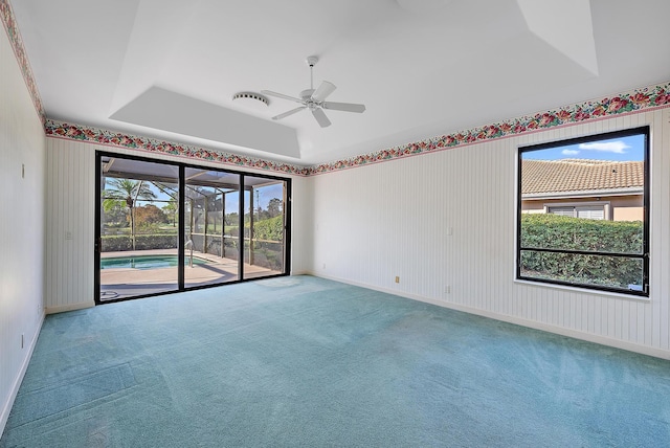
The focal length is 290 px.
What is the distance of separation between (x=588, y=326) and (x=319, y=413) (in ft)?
10.4

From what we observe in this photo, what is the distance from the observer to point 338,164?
621 cm

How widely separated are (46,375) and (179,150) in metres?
3.65

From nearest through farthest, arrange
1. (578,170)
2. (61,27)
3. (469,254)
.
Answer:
1. (61,27)
2. (578,170)
3. (469,254)

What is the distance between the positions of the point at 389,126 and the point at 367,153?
1312 mm

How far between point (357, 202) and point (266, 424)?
441cm

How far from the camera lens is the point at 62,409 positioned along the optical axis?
1939 millimetres

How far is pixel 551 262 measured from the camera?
11.9 feet

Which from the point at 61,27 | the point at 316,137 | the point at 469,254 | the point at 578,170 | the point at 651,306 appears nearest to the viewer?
the point at 61,27

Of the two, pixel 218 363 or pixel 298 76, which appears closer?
pixel 218 363

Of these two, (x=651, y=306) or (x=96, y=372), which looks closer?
(x=96, y=372)

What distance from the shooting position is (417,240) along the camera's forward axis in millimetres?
4805

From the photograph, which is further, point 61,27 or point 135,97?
point 135,97

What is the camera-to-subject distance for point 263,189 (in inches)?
250

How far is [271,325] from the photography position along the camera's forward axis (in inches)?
140

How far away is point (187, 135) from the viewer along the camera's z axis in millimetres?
4445

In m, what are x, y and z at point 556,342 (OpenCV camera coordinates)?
(2.37, 1.27, 3.13)

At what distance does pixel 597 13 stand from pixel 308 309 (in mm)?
4149

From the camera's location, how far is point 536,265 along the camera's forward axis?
12.1 feet

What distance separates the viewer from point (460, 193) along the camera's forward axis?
4281mm

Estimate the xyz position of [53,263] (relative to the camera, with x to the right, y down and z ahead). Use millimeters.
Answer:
(-3734, 522, 3885)

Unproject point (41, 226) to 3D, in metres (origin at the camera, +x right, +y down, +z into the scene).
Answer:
(-3.56, 0.03, 3.54)

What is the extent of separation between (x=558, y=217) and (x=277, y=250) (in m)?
5.12
